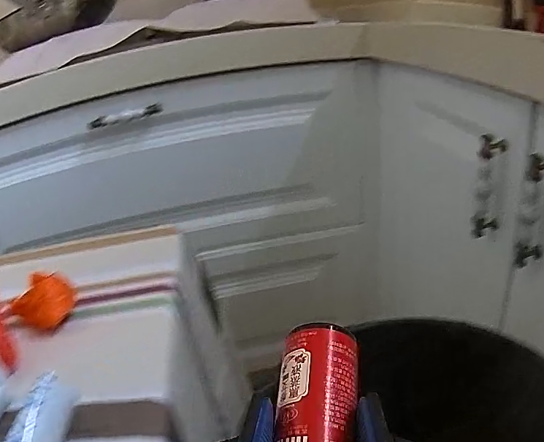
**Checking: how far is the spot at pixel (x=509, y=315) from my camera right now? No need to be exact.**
46 cm

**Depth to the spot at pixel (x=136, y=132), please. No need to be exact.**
71 cm

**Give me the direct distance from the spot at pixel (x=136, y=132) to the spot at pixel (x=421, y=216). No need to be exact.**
47 cm

